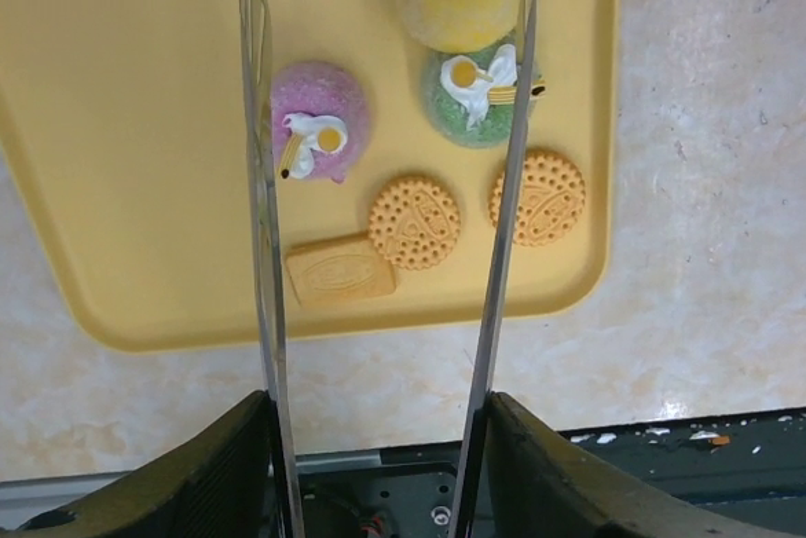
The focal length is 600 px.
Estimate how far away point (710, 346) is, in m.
0.35
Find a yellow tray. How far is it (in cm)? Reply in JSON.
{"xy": [129, 207], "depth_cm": 32.6}
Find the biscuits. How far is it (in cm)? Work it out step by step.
Pixel: (414, 220)
Endpoints: (414, 175), (414, 270)
Span in the image = 270 − 175 = 95 px
True span ≈ 4.9 cm
Distance = focal length × true span / span in the image = 600 × 4.9 / 95 = 30.9 cm
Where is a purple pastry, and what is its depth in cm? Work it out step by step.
Pixel: (315, 103)
Endpoints: (319, 61), (319, 178)
Span in the image = 178 − 61 = 117 px
True span ≈ 5.4 cm
Distance = focal length × true span / span in the image = 600 × 5.4 / 117 = 27.7 cm
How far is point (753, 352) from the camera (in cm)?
34.6
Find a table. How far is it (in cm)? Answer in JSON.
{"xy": [748, 207], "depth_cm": 30.6}
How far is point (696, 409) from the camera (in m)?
0.37
